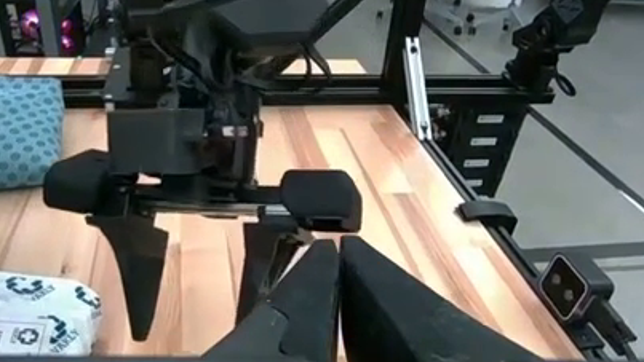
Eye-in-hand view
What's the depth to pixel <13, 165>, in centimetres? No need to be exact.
53 cm.
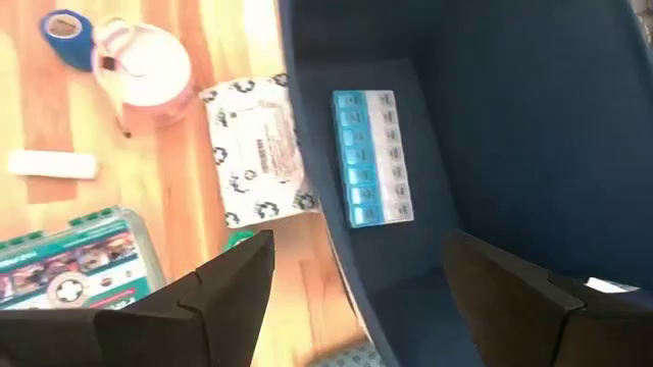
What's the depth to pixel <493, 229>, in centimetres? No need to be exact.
44 cm.
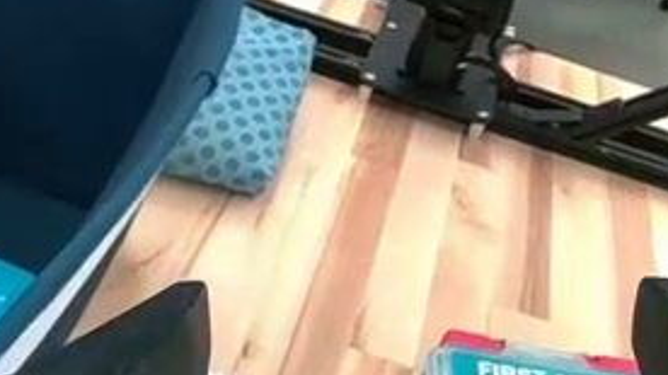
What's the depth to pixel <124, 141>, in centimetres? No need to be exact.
49 cm.
